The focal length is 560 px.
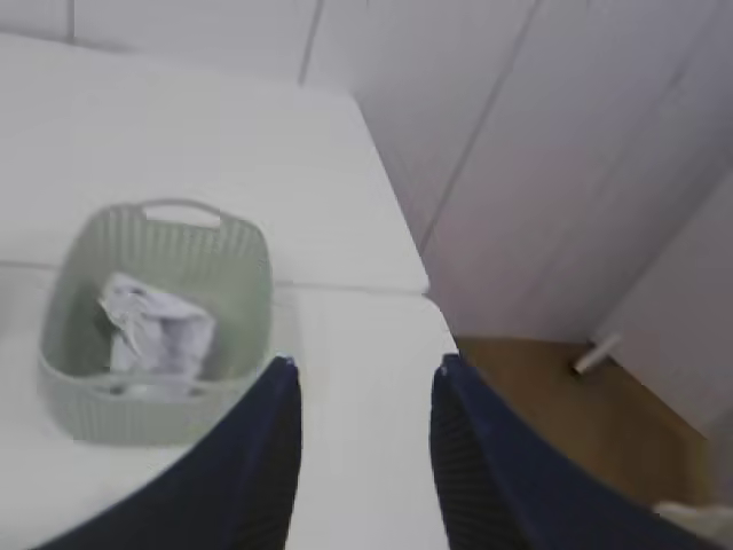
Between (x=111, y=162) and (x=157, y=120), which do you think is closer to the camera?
(x=111, y=162)

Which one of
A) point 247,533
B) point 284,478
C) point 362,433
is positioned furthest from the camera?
point 362,433

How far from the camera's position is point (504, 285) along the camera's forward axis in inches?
62.82

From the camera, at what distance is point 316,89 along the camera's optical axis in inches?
42.81

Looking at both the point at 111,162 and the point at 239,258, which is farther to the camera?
the point at 111,162

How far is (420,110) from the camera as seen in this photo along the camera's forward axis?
1153 mm

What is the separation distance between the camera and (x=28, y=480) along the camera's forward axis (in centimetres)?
38.1

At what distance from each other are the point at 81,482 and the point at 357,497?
197mm

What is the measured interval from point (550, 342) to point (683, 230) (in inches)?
21.44

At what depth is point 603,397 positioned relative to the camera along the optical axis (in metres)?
1.77

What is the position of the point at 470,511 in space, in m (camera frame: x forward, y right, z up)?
(0.087, 0.016, -0.040)

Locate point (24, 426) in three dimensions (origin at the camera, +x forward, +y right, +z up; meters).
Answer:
(0.410, -0.249, -0.126)

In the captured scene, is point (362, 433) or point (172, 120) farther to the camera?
point (172, 120)

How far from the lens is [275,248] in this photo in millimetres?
657

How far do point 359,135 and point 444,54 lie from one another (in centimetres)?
26.6

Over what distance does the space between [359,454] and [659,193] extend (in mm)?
1256

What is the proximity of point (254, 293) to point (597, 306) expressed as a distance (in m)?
1.46

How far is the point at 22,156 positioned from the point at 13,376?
0.35 m

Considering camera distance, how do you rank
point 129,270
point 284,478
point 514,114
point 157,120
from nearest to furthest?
point 284,478, point 129,270, point 157,120, point 514,114

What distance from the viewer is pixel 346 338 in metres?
0.57

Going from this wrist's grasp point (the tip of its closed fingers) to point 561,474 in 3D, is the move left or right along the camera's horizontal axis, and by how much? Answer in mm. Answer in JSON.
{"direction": "right", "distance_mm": 27}

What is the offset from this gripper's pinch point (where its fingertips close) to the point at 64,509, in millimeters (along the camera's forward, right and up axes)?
(251, -199, -144)

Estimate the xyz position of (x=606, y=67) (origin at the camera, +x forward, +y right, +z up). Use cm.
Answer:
(115.5, 48.6, 37.8)

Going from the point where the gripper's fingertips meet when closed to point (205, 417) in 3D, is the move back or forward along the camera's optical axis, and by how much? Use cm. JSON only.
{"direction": "forward", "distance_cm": 27.2}

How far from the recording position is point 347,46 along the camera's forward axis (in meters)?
1.04

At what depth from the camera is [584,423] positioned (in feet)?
5.45

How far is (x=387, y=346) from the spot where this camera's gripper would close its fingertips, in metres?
0.46
